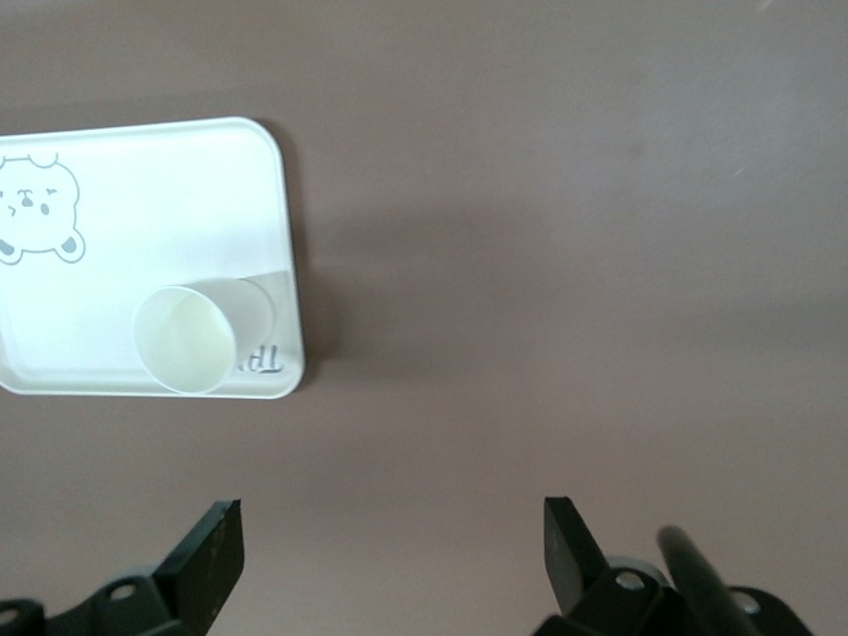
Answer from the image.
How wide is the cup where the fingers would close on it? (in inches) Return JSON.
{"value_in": 3.7}
